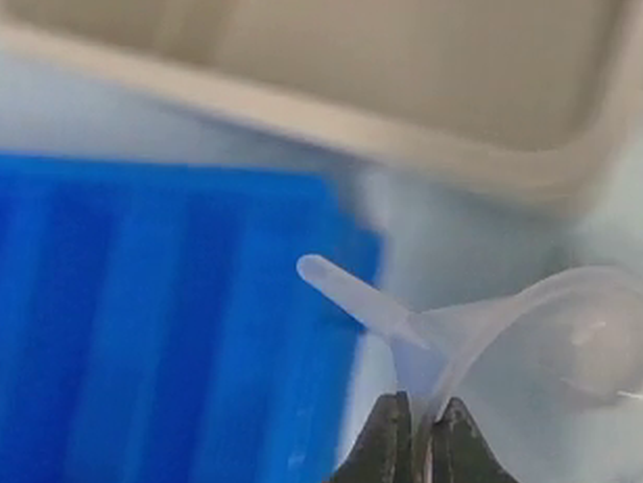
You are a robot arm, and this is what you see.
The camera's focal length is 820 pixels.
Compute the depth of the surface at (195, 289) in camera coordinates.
430mm
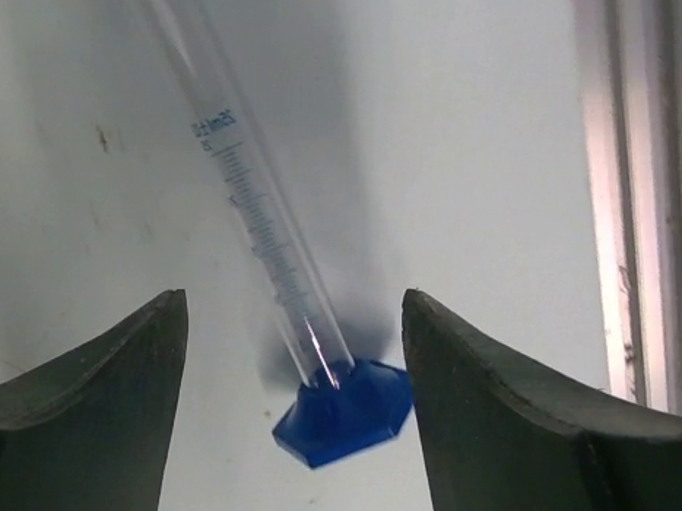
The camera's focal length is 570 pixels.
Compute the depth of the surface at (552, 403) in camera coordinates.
77mm
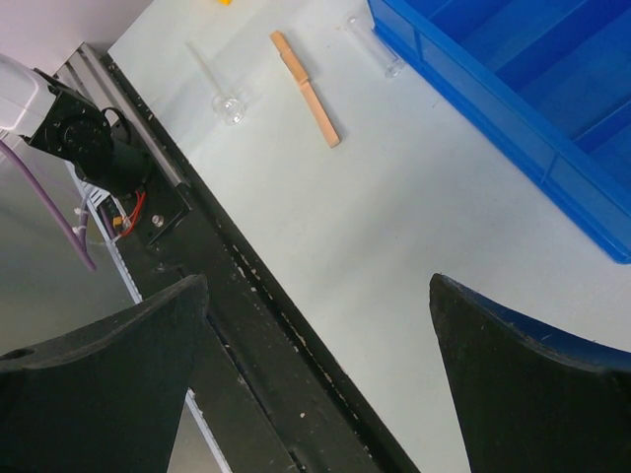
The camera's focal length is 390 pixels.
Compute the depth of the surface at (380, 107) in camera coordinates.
400mm
